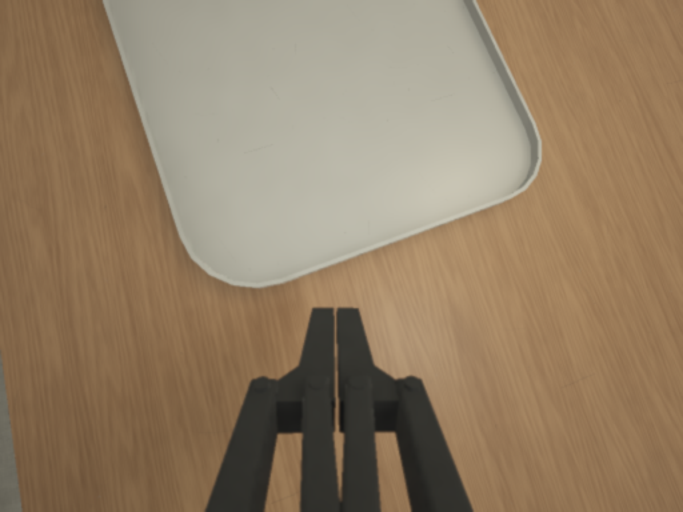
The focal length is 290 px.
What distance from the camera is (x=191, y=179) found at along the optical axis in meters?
0.18

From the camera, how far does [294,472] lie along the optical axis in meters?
0.17

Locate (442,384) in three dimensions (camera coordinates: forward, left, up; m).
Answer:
(0.184, -0.064, -0.082)

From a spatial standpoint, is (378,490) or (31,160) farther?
(31,160)

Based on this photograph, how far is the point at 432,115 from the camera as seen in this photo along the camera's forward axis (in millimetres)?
212

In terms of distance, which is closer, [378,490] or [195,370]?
[378,490]

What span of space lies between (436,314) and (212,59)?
0.23 metres

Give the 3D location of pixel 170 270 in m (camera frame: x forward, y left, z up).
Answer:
(0.174, 0.103, -0.008)

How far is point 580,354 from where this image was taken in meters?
0.20

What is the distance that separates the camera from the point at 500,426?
18.5 cm

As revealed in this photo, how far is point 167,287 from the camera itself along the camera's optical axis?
17.2 cm

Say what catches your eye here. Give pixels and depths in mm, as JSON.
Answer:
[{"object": "tray", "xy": [320, 124], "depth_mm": 199}]

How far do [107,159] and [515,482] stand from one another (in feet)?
1.06

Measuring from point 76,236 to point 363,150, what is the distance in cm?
18.4

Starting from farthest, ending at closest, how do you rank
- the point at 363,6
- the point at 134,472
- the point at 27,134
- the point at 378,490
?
the point at 363,6 > the point at 27,134 > the point at 134,472 > the point at 378,490

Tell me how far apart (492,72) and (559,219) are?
0.12 metres

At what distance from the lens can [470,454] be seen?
0.590ft

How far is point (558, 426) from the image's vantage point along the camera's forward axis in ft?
0.62
